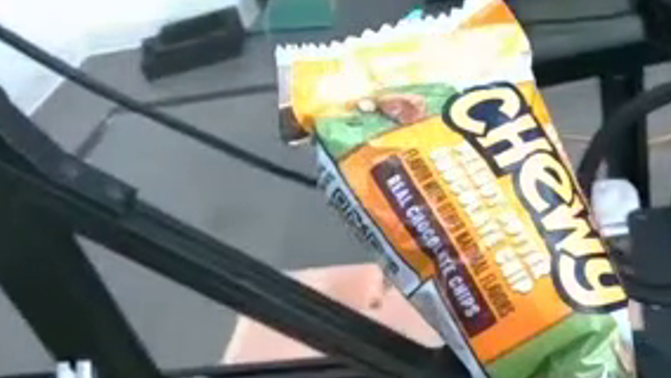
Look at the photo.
Input: what is distance of the spot at pixel (372,197) to the camera
Tell me briefly.
Output: Looks like 94 millimeters.
Input: In terms of distance to the camera, which is greater: the spot at pixel (518,279) or the spot at pixel (86,249)? Tell me briefly.
Output: The spot at pixel (86,249), by depth.
Input: In this picture, how far from the camera is the spot at pixel (81,194)? Tell me briefly.
Output: Depth: 377 millimeters.
Input: Please tell me the depth of the spot at pixel (95,48) as seen from the camera. Tell me briefly.
Output: Depth: 3498 millimeters.
Input: What depth does the camera see the spot at pixel (246,83) at? Tell me briefly.
Output: Looks like 3079 millimeters.
Input: does the camera sit more than 2000 millimeters from the spot at pixel (265,74)
Output: Yep.
